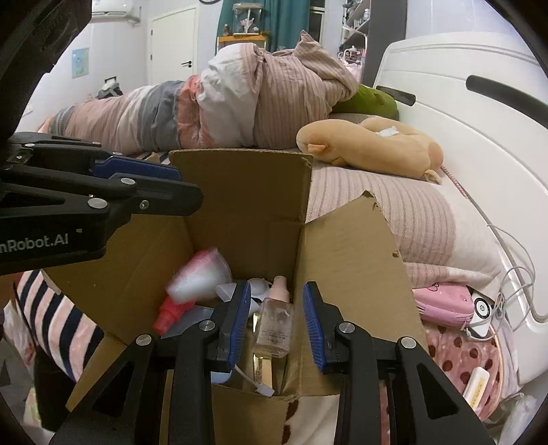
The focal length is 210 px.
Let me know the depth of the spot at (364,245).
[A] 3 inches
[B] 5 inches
[B]

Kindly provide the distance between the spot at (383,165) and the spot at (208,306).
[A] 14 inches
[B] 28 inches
[A]

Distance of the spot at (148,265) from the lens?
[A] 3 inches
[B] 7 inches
[B]

